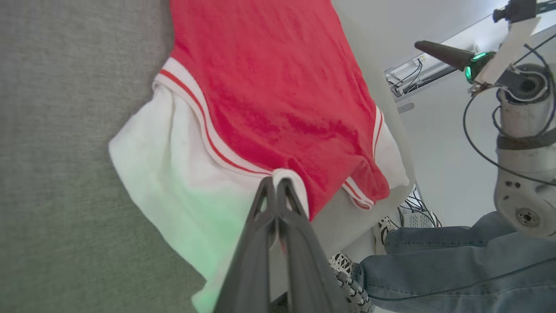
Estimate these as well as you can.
the camera and the point at [165, 115] less than 260 mm apart? True or false? true
Distance, the point at [192, 92] to the point at [140, 29]? 51 mm
Of the point at [253, 92] and the point at [167, 300], which is a longer way from the camera? the point at [253, 92]
Depth to the point at [498, 281], please. 406 mm
Checking: how far is the point at [192, 92] from my camera right now? 140 mm
